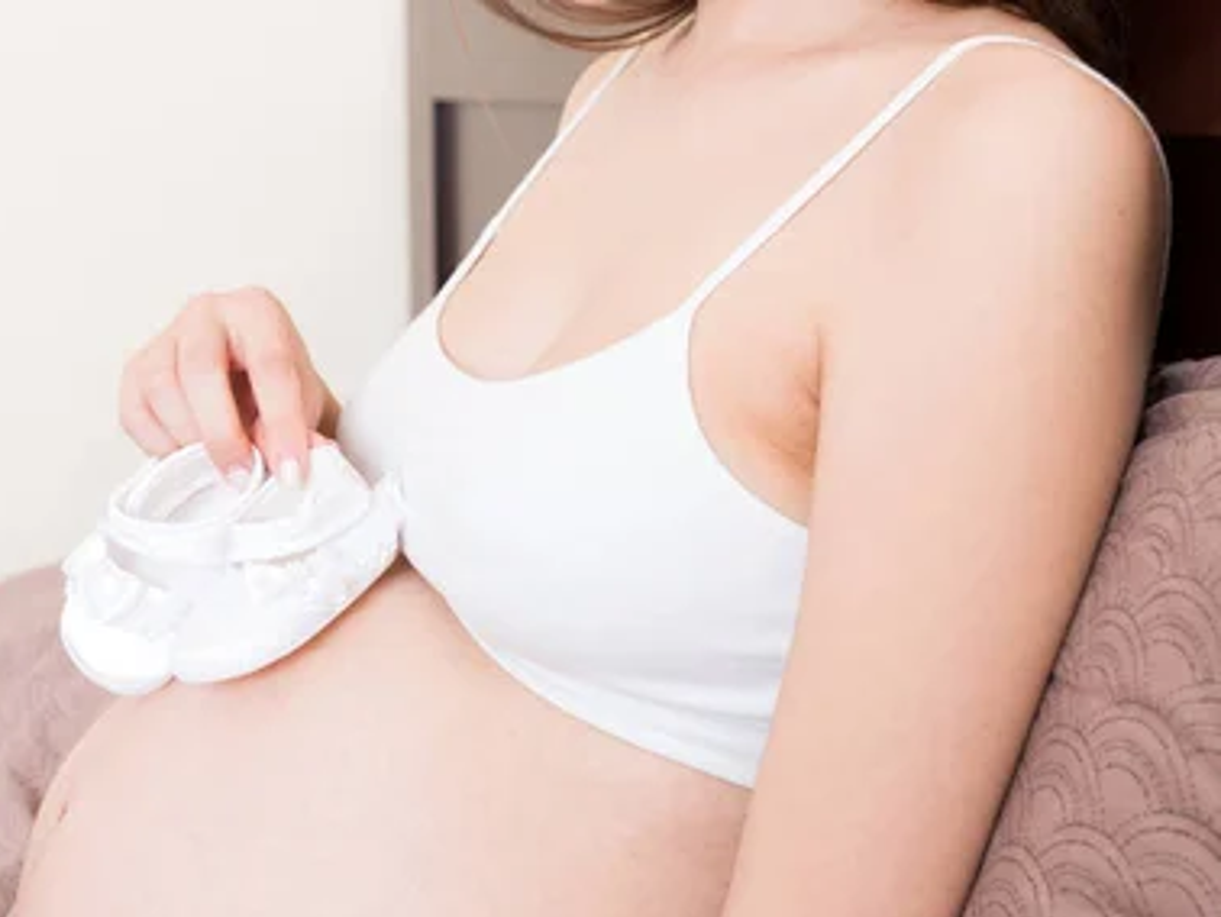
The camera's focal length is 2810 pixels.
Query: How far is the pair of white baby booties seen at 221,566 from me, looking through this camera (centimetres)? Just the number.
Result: 95.3
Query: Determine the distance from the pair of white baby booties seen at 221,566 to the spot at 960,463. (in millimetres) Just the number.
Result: 284
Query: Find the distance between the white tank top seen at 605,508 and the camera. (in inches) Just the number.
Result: 33.4
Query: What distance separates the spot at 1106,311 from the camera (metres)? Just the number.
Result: 0.757
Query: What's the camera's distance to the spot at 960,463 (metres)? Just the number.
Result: 0.753
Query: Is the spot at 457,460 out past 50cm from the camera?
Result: Yes
